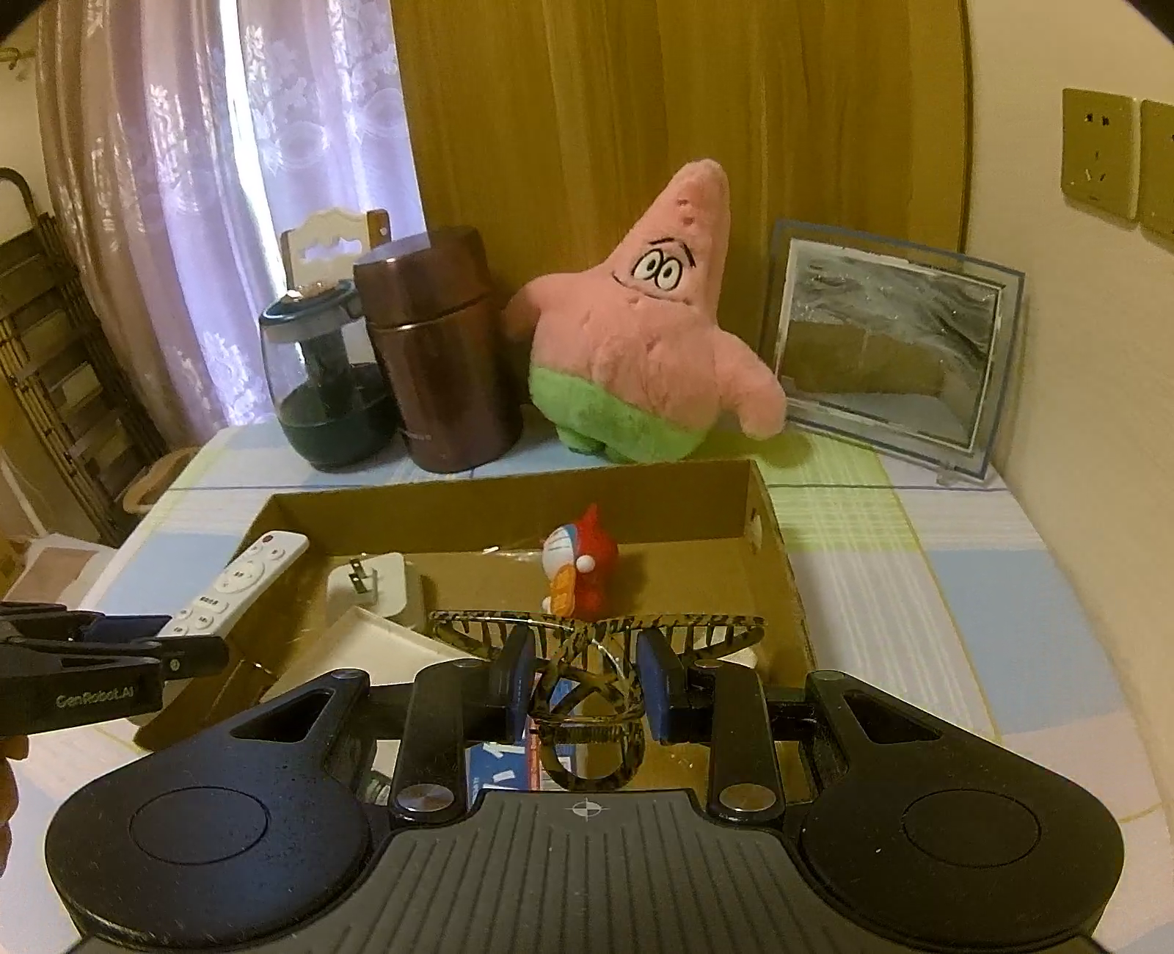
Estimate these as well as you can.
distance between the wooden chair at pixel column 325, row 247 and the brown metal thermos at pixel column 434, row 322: 90.7 centimeters
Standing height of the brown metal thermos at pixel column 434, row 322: 18.3 centimeters
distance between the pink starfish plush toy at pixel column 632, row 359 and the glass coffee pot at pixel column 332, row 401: 27.6 centimeters
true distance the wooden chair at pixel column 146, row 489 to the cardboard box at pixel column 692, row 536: 201.0 centimeters
